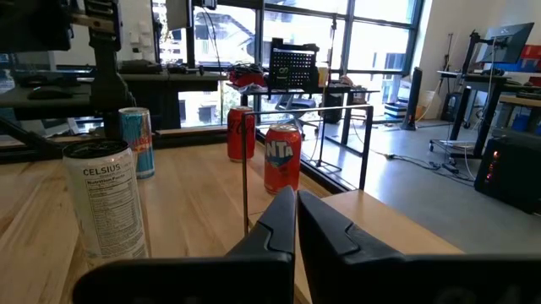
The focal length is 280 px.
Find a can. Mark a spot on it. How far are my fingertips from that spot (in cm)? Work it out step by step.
Where the fingertips would meet: pixel (302, 199), depth ≈ 10.9 cm
Can: pixel (284, 139), depth ≈ 47.0 cm
Ahead = object depth - fingertip depth = 47.0 - 10.9 = 36.1 cm
Right of the fingertips ≈ 0.5 cm
Down from the fingertips ≈ -4.1 cm
Distance = sqrt(ahead^2 + right^2 + down^2) = sqrt(36.1^2 + 0.5^2 + (-4.1)^2) = 36.3 cm
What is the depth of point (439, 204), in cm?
225.5
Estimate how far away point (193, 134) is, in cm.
80.1
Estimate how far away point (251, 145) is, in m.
0.656
